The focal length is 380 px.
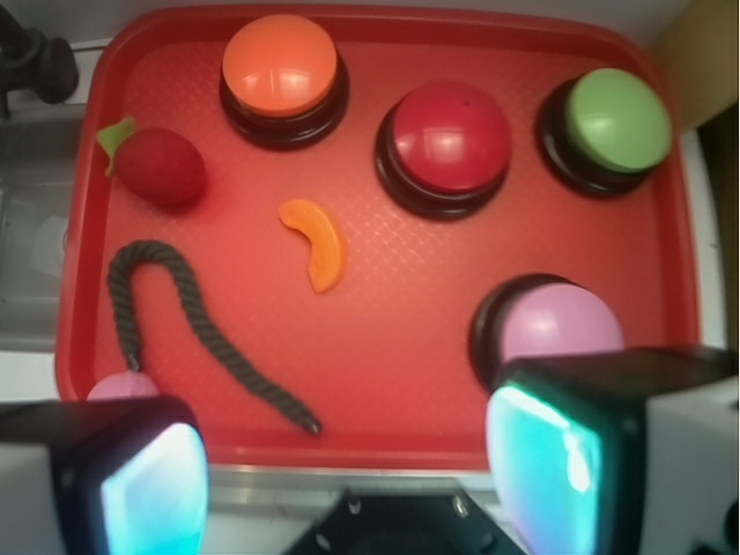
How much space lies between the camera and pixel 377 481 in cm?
22.2

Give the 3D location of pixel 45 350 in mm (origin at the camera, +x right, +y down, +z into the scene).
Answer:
(-203, 45, 239)

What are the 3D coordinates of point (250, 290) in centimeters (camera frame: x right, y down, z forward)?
(-6.4, 0.5, 24.0)

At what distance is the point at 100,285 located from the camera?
24.0 cm

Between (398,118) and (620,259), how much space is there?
17.5cm

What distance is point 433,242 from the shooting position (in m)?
0.25

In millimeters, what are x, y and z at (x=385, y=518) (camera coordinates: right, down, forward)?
(19, 131, 207)

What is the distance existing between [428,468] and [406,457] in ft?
0.05

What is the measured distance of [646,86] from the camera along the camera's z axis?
0.23m

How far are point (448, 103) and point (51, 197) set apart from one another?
0.27 m

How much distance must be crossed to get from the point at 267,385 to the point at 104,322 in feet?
0.37

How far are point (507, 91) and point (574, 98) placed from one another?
48mm

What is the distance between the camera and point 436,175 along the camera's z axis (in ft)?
0.71

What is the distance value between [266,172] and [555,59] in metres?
0.23

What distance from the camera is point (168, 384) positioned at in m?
0.23

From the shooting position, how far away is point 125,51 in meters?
0.25

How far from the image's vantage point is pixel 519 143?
25.6cm

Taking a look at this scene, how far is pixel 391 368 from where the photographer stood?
23.6 cm
